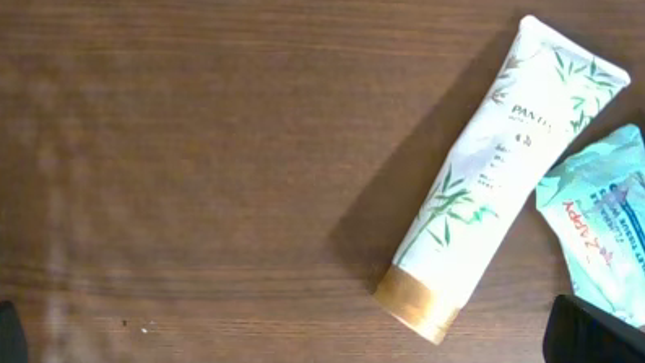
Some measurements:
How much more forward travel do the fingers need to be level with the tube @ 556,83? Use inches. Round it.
~10 inches
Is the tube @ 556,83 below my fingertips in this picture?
No
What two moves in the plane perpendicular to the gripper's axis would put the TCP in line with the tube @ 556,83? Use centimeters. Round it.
Right 17 centimeters; down 4 centimeters
